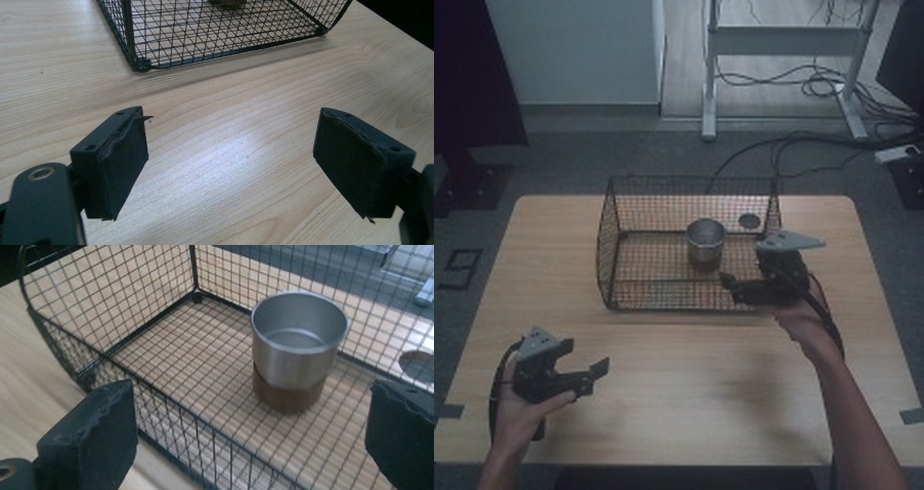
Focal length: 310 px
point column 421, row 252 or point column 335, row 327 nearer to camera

Point column 335, row 327

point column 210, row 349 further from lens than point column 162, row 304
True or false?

False

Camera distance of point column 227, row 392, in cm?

31.7 centimetres

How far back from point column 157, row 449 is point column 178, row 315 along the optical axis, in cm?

13.3 centimetres

